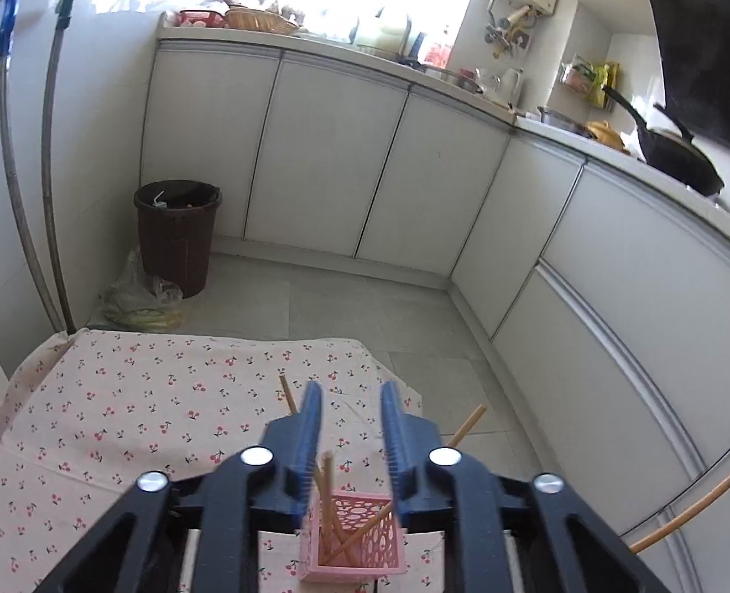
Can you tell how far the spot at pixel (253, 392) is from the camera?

42.1 centimetres

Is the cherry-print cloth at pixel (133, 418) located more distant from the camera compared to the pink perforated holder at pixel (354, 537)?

yes

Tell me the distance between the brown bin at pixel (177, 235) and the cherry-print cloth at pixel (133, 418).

57.3 centimetres

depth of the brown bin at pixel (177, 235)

76.6 centimetres

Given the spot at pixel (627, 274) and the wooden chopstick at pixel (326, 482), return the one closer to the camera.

the wooden chopstick at pixel (326, 482)

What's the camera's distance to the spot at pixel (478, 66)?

130.2 centimetres

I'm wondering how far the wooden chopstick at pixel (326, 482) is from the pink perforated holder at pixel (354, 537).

6.3 centimetres

